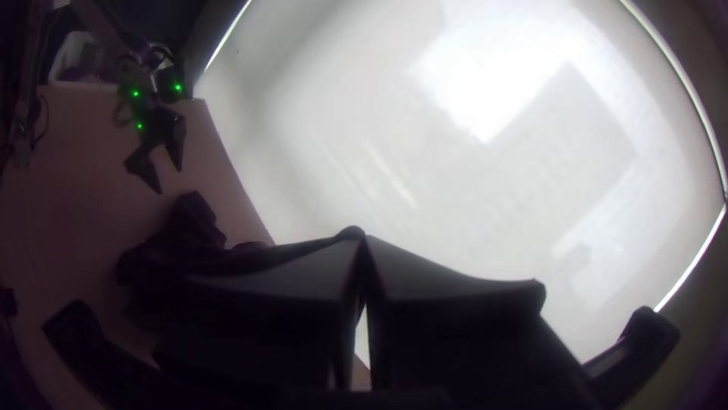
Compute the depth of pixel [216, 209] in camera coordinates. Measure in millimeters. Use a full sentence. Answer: Pixel [216, 209] sits 598 mm from the camera.
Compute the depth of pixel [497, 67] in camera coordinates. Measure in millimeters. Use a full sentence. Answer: Pixel [497, 67] sits 517 mm from the camera.
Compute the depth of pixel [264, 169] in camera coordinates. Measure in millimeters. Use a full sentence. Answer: Pixel [264, 169] sits 838 mm from the camera.
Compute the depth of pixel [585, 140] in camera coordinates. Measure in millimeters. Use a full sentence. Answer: Pixel [585, 140] sits 429 mm from the camera.
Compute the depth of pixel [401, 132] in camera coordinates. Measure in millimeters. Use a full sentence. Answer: Pixel [401, 132] sits 627 mm from the camera.
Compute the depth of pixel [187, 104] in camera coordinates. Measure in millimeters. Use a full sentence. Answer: Pixel [187, 104] sits 751 mm from the camera.
